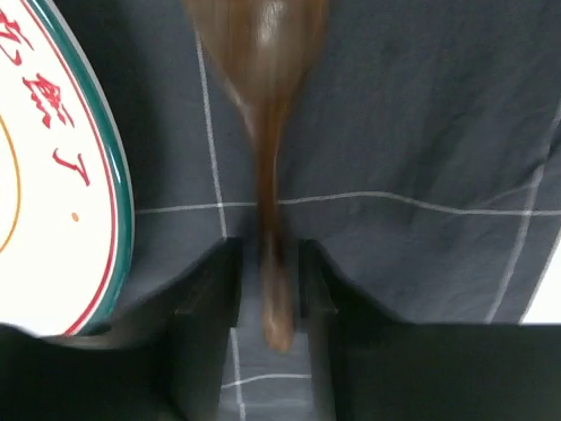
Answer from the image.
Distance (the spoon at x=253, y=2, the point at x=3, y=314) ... 13.9 centimetres
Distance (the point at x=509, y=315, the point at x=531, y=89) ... 9.4 centimetres
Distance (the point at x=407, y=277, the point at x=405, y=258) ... 0.9 centimetres
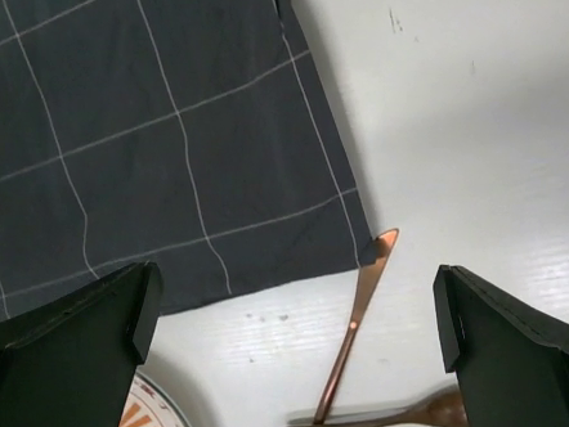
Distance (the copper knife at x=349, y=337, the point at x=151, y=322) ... 22.4 centimetres
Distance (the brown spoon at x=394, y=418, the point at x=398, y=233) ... 13.7 centimetres
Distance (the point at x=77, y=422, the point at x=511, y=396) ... 8.9 centimetres
